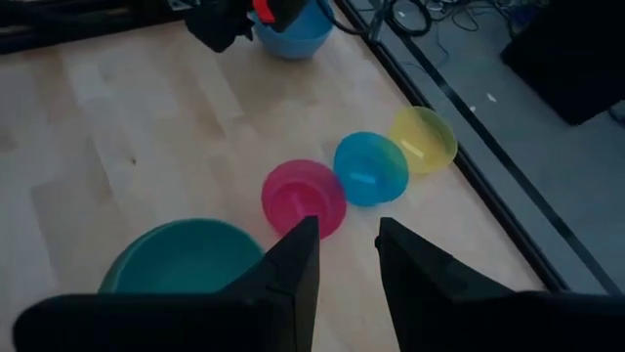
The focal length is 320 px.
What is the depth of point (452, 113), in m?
1.642
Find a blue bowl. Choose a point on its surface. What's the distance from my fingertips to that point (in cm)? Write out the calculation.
Where the fingertips would meet: at (345, 231), depth ≈ 10.9 cm
Blue bowl: at (372, 172), depth ≈ 51.7 cm
Forward = object depth - fingertip depth = 51.7 - 10.9 = 40.8 cm
Right of the fingertips ≈ 8.4 cm
Down from the fingertips ≈ -2.6 cm
Straight-line distance = √(forward² + right² + down²) = √(40.8² + 8.4² + (-2.6)²) = 41.7 cm
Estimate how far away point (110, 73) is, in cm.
49.7
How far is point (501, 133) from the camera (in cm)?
166.3
